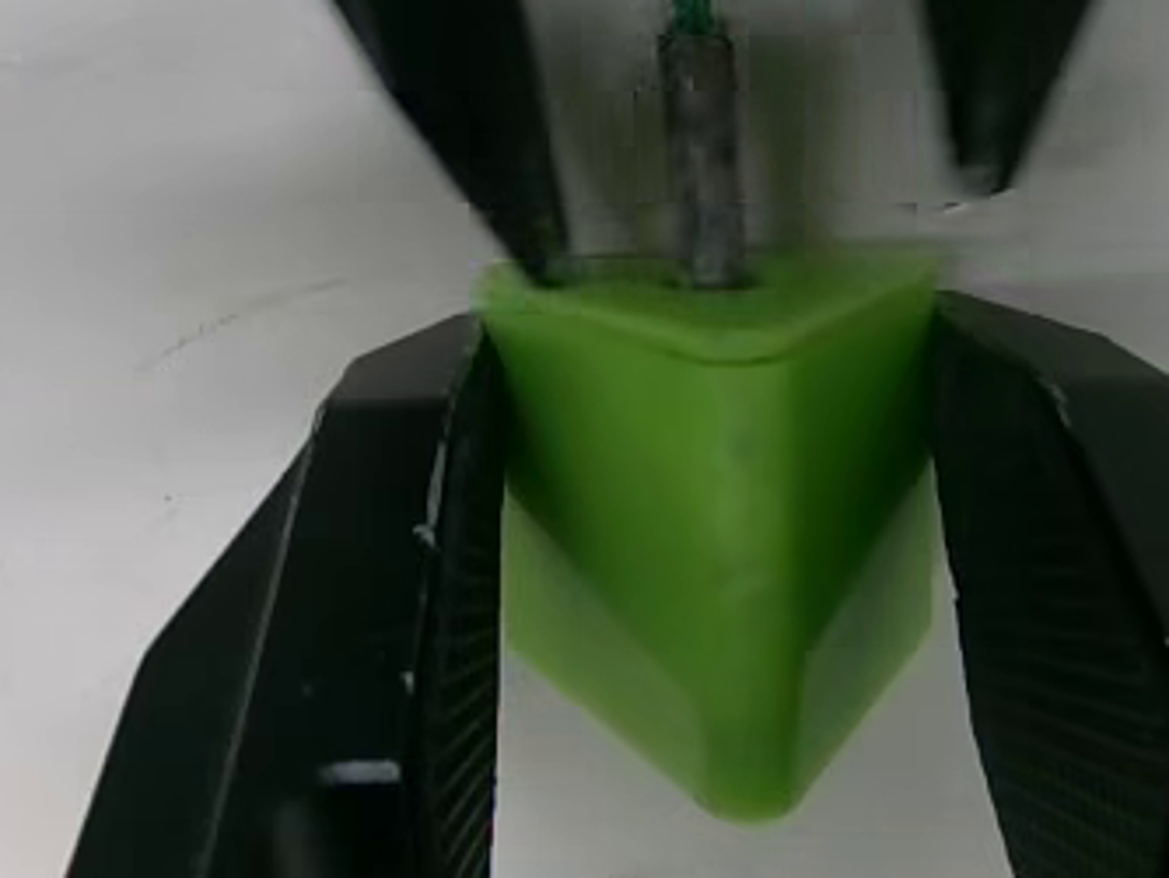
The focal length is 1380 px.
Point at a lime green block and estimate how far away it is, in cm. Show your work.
Position in the image: (715, 519)
Edge pixels: (707, 297), (736, 817)
Apparent span = sqrt((736 - 707)^2 + (817 - 297)^2) = 521 px
True span: about 3.2 cm
Distance = focal length * true span / apparent span = 1380 * 3.2 / 521 = 8.5 cm
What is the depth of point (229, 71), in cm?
10.3
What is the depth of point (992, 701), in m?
0.081
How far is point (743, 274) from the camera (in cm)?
9.5
